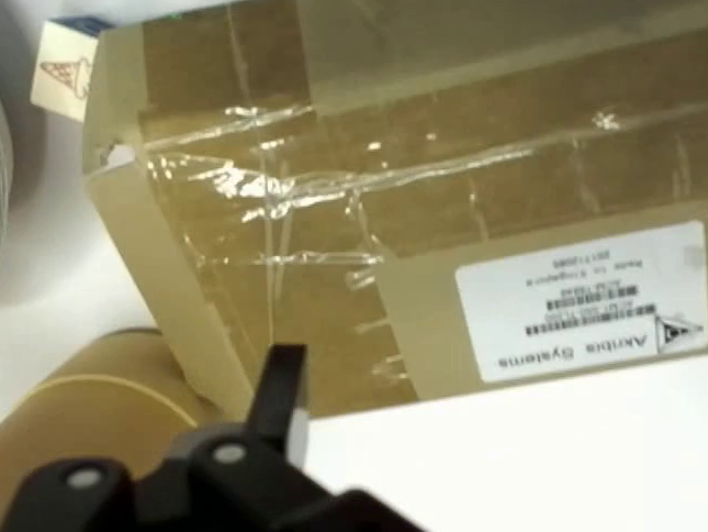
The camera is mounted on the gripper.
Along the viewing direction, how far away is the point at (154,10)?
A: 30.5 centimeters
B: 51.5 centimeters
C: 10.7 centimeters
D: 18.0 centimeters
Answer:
A
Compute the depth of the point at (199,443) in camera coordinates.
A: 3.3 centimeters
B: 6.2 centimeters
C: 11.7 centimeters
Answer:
C
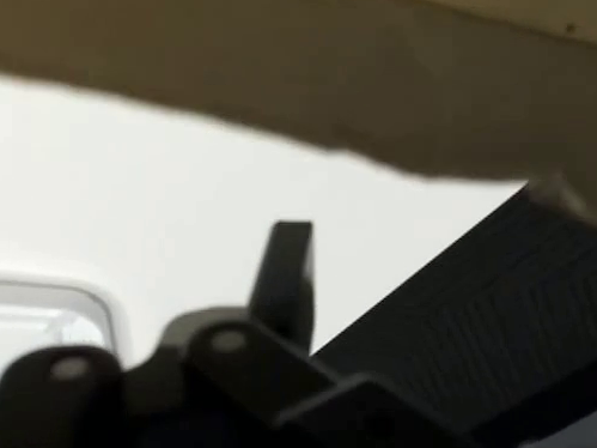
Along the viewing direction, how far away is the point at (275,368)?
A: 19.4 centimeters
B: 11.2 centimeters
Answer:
B
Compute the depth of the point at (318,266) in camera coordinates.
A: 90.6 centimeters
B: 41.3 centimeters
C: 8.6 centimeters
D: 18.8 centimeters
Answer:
B
